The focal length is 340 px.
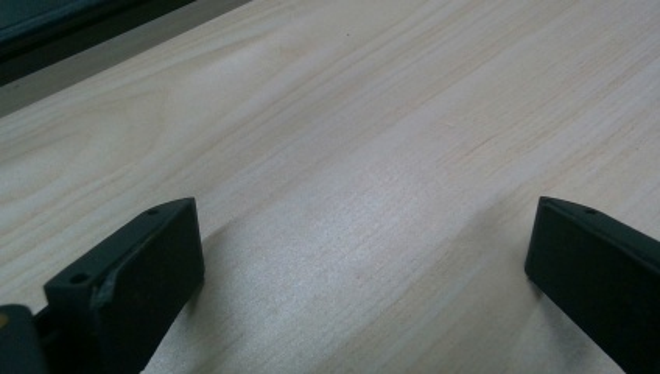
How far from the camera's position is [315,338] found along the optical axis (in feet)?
0.314

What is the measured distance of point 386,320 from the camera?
0.097 meters

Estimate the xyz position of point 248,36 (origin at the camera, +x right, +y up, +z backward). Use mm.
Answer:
(-37, 68, -151)

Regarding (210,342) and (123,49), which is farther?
(123,49)

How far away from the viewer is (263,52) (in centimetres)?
14.6

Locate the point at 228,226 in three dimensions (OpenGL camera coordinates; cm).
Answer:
(-2.9, -1.1, -9.7)

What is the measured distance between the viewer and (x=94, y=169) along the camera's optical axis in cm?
11.2

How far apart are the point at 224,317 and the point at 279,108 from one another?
0.259 feet

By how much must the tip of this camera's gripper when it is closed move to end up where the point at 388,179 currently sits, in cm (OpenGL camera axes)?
(1.0, 1.0, -0.2)

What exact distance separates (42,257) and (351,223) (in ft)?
0.298

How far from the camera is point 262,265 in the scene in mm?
93

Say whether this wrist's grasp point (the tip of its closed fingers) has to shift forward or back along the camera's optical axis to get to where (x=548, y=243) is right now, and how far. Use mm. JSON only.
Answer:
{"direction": "back", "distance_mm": 35}

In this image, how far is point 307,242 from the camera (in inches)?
3.73

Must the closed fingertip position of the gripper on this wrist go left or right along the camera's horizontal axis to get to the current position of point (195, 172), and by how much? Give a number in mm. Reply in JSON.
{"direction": "left", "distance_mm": 52}

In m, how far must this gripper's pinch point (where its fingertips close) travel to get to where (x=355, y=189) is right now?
0.007

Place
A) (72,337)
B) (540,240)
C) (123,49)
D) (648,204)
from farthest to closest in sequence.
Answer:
(123,49) → (648,204) → (540,240) → (72,337)

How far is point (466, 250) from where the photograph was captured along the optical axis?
0.343 feet

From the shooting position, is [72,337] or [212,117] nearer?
[72,337]

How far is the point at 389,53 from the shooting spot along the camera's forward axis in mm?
143

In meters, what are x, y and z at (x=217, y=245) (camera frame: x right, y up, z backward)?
(-0.032, -0.016, -0.096)

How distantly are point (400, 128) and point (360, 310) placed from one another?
0.220 feet

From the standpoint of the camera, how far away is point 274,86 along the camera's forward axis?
0.450 feet

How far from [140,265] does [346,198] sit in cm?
6.3

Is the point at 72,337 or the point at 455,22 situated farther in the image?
the point at 455,22

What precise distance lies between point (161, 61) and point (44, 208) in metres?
0.073

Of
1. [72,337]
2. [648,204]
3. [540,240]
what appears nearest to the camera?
[72,337]

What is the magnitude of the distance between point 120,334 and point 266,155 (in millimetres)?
63
